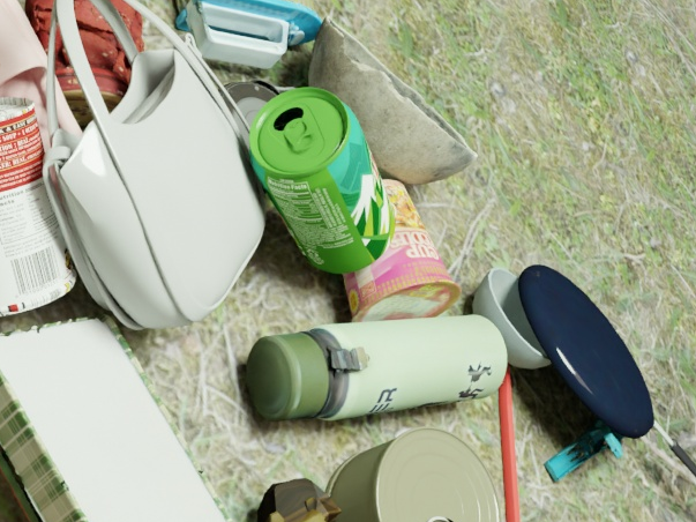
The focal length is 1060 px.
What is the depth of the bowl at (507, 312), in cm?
99.8
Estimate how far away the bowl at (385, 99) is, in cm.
93.0
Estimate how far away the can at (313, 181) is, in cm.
80.3
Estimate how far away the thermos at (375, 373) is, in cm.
86.1
